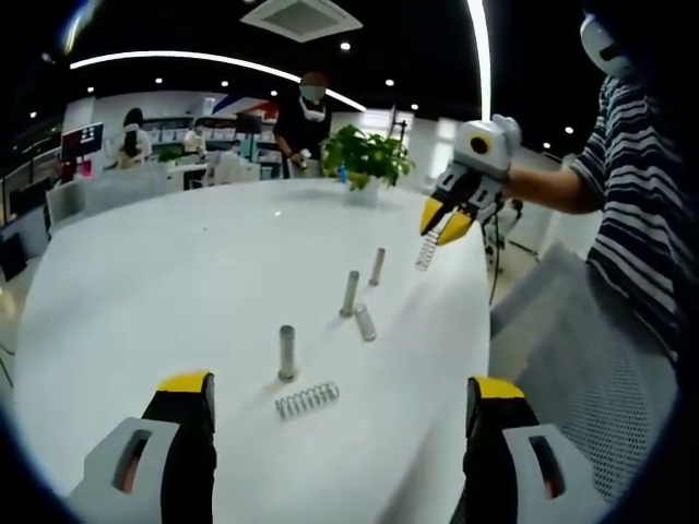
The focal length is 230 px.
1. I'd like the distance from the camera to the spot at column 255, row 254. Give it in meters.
Roughly 0.383 m.
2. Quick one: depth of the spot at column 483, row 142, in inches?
Approximately 8.1 in.
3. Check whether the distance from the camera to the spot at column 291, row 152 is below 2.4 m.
yes
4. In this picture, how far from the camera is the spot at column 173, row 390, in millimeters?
Its depth is about 63 mm.
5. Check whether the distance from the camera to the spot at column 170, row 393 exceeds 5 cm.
yes
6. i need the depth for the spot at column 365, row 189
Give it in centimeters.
I'd estimate 87.2 cm.
